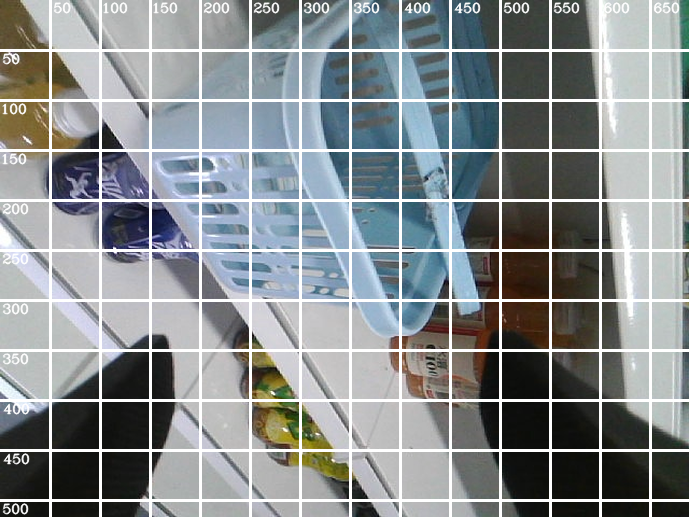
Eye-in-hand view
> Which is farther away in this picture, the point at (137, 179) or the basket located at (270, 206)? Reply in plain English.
The point at (137, 179) is more distant.
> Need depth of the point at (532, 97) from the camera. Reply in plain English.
I'd estimate 62.1 centimetres.
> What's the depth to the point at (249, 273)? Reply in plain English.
The point at (249, 273) sits about 36.7 centimetres away.
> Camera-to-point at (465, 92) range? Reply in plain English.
I'd estimate 49.7 centimetres.
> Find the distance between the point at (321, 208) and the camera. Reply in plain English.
26.9 centimetres or so.
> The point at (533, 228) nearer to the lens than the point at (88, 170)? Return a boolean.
false
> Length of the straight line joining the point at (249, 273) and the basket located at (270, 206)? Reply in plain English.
I get 6.3 centimetres.
